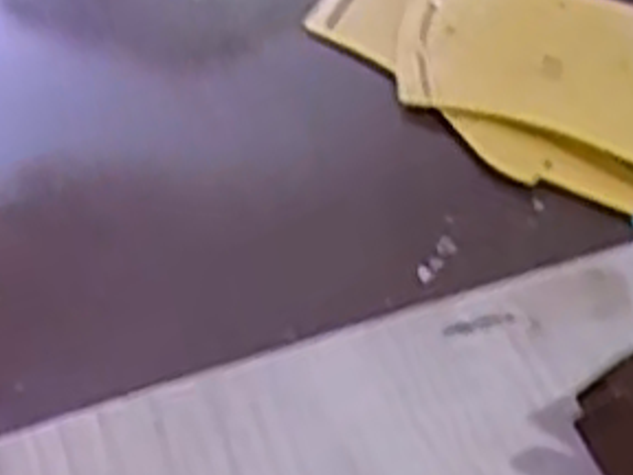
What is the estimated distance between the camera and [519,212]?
0.364 meters

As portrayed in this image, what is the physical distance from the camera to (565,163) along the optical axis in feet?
1.229

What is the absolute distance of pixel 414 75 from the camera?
402 millimetres

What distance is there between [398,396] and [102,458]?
0.065 metres

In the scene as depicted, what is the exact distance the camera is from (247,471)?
0.957ft

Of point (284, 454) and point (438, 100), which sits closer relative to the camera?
point (284, 454)

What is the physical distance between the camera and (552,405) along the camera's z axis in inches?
12.18

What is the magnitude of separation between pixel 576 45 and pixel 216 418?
17.3 cm

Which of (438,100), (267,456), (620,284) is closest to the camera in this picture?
(267,456)

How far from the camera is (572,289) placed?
33.7cm

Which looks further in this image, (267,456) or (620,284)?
(620,284)

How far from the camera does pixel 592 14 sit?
1.372ft

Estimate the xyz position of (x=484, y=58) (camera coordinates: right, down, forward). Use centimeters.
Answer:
(4.9, -5.2, 41.1)

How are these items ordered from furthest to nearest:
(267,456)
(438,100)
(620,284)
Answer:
1. (438,100)
2. (620,284)
3. (267,456)

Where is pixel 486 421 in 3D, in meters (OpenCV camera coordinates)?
(0.037, 0.039, 0.303)

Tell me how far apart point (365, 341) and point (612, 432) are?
0.060 m

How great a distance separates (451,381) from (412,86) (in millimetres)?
114

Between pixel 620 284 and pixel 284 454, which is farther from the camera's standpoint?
pixel 620 284

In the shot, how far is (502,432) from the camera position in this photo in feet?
0.989

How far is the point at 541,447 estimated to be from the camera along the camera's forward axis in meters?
0.299

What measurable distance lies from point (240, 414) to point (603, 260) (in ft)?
0.326

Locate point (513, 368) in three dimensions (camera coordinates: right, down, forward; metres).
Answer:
(0.044, 0.029, 0.317)
